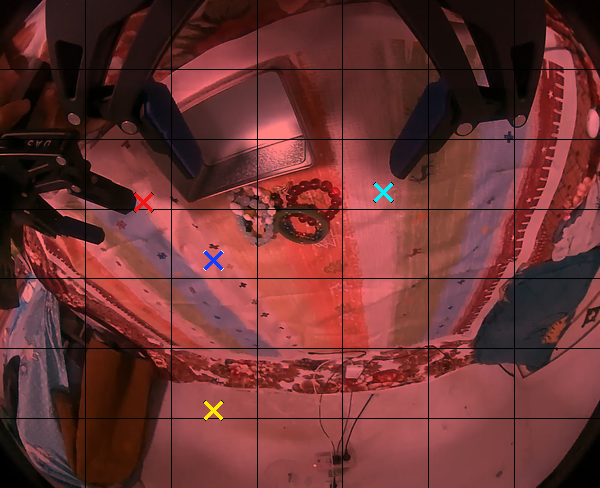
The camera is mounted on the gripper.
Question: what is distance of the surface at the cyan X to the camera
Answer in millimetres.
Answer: 269 mm.

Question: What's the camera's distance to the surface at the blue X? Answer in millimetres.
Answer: 402 mm.

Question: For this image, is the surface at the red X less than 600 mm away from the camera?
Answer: Yes.

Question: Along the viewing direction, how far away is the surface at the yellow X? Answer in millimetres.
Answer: 964 mm.

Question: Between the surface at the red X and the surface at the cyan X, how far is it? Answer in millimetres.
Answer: 349 mm.

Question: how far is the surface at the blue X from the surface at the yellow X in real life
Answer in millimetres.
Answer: 1112 mm.

